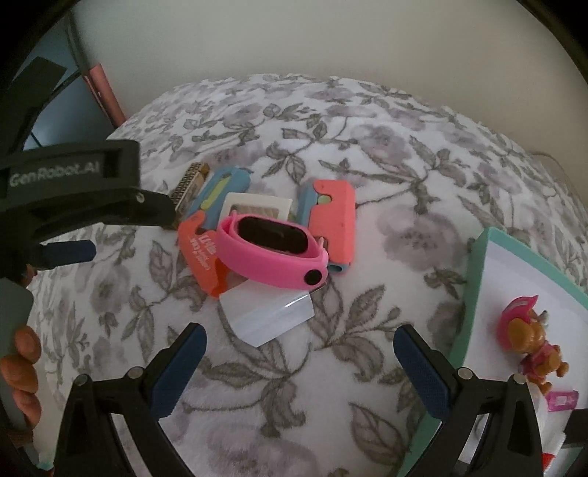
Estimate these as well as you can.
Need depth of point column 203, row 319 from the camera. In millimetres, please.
The distance from the camera to point column 203, row 319 is 146 mm.
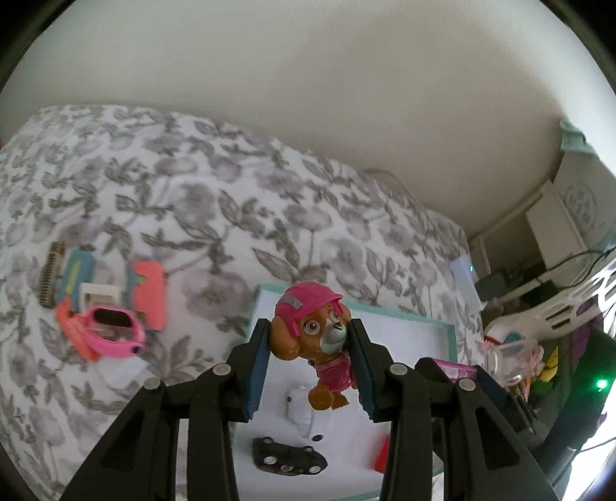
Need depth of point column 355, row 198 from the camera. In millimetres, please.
The distance from the camera to point column 355, row 198 is 379 mm.
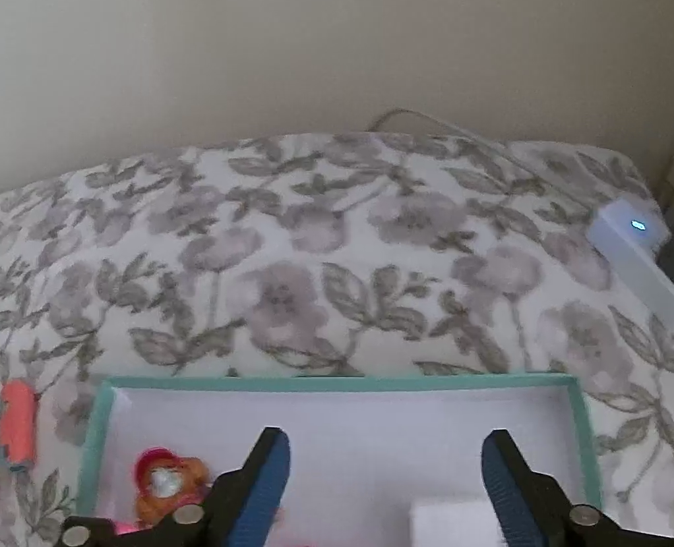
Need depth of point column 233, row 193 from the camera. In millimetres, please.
The distance from the camera to point column 233, row 193 is 360 mm.
